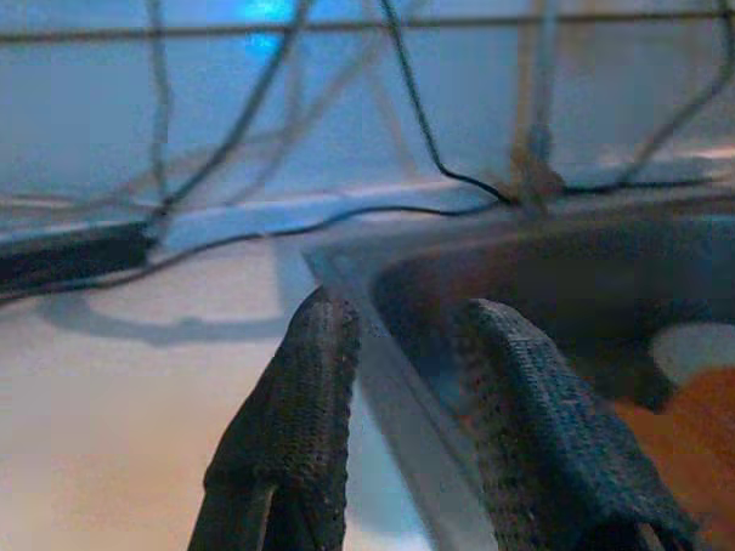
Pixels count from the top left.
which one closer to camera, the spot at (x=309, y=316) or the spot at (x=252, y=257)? the spot at (x=309, y=316)
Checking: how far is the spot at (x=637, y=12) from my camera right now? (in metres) 0.532 m
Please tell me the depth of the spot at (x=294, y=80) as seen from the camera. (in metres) 0.469 m
